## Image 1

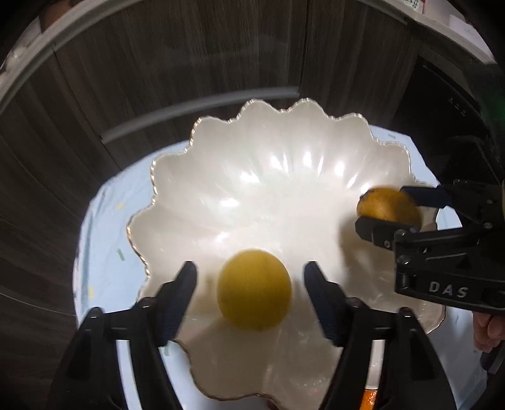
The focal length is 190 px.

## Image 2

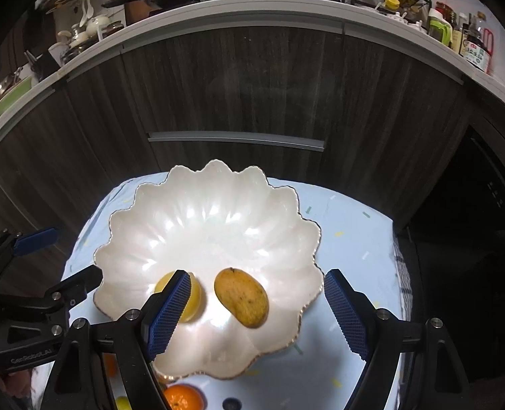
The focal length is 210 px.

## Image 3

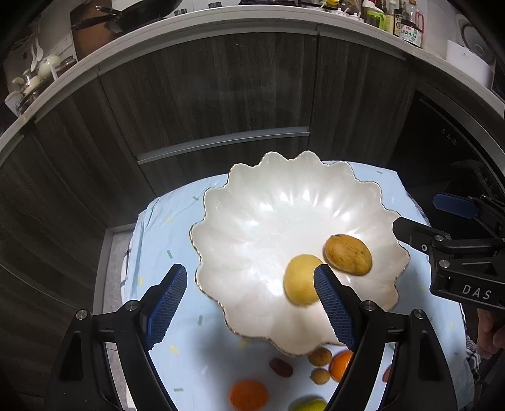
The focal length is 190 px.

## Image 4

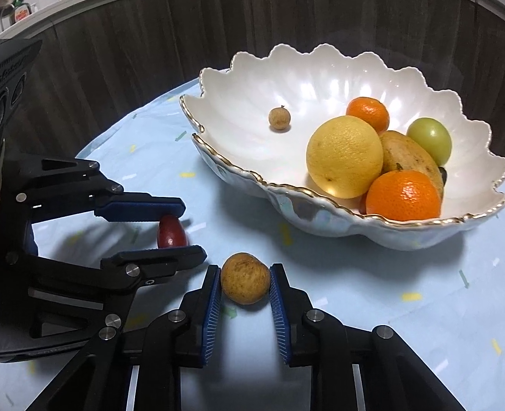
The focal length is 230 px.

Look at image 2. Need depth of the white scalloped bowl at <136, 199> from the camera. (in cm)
27.5

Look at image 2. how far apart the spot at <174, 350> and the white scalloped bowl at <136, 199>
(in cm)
21.4

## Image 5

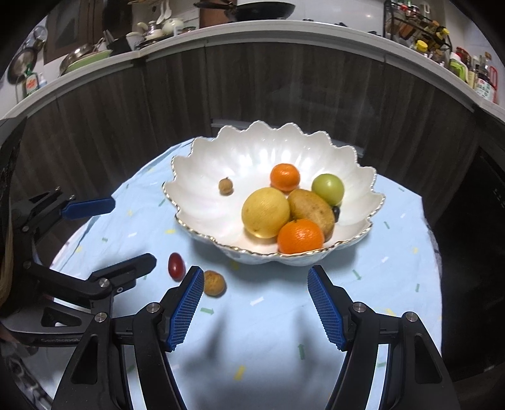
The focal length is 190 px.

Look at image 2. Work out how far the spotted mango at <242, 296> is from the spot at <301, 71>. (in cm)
47.2

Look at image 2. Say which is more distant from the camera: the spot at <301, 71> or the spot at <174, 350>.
spot at <301, 71>

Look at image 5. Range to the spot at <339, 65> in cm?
39.1

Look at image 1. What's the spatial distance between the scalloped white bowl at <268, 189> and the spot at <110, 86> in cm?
45.6

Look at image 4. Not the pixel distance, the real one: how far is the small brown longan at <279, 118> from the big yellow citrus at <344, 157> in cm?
10.0

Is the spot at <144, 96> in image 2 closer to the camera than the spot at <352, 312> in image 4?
No

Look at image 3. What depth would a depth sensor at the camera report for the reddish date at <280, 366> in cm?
17.5

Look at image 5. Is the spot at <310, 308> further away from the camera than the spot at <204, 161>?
No

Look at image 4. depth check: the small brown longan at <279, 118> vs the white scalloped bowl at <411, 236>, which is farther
small brown longan

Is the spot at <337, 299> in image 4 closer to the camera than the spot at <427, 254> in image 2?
Yes

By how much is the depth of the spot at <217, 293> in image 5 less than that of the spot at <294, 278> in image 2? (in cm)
4.3

